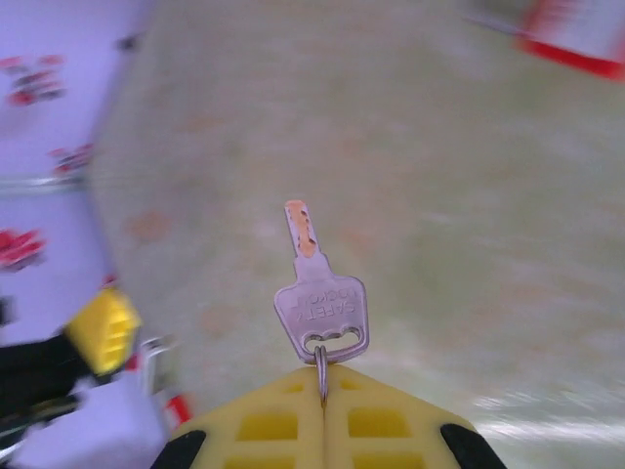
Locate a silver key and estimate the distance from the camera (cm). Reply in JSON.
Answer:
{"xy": [317, 294], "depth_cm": 10.2}

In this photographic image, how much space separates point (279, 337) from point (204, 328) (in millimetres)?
159

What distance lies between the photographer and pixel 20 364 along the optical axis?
27.6 cm

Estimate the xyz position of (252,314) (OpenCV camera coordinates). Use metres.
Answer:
(-0.068, 0.086, 0.415)

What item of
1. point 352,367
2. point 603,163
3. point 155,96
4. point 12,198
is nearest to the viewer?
point 603,163

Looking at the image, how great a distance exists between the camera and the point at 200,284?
0.485m

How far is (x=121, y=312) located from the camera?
292 mm

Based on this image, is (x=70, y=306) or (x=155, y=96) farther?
(x=70, y=306)

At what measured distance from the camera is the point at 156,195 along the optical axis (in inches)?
20.78

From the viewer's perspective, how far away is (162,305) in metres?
0.584

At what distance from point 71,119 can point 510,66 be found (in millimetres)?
682

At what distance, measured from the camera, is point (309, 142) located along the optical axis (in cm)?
31.0

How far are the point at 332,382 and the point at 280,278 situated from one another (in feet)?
0.955

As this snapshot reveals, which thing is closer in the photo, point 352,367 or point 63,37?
point 352,367

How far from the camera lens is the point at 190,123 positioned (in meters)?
0.431

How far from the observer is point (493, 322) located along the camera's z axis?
0.232m

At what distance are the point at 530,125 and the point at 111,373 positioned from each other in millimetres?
334

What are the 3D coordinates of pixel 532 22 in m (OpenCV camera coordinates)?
(0.103, -0.100, 0.177)
